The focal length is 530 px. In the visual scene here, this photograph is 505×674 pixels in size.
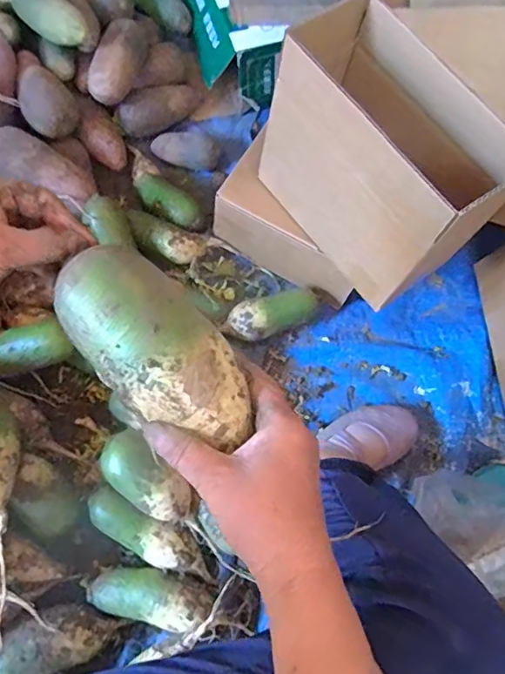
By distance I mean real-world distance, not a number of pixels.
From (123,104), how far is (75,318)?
0.68 metres

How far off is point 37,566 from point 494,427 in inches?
24.79

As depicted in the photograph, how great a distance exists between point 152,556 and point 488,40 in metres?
0.67

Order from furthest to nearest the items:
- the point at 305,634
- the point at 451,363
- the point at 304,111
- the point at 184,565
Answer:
the point at 451,363 > the point at 184,565 > the point at 304,111 > the point at 305,634

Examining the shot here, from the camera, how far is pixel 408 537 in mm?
372

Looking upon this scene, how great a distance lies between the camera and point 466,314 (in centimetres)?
81.1

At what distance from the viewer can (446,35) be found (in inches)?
21.15

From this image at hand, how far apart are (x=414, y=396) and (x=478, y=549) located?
0.39 metres

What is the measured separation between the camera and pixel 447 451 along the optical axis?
74.1cm

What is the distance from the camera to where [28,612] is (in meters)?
0.61

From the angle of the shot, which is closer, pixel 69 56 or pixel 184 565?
pixel 184 565

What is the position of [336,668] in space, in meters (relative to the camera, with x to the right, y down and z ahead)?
(0.038, 0.152, 0.242)

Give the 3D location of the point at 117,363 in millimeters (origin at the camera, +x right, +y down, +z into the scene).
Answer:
(-77, 15, 304)

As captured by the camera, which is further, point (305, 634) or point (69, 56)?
point (69, 56)

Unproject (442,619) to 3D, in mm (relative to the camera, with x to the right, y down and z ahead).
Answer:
(105, 156, 292)

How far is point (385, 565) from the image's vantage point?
0.34 meters

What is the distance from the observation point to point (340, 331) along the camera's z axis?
31.76 inches

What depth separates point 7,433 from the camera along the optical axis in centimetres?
63.2

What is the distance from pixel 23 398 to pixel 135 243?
0.27m

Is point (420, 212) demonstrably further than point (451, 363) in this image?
No

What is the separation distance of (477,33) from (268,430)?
0.46 meters

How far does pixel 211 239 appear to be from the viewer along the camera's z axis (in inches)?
32.32

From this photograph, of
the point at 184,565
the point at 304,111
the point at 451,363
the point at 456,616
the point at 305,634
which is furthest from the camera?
the point at 451,363
